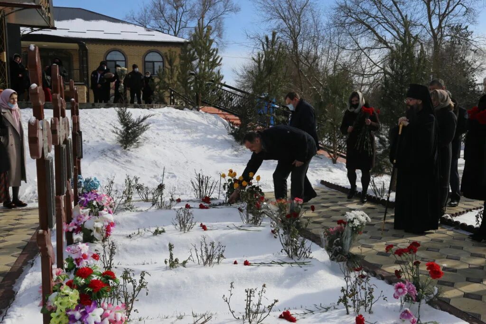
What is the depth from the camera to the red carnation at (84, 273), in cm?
263.1
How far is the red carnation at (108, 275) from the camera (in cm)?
273.4
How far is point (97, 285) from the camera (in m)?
2.592
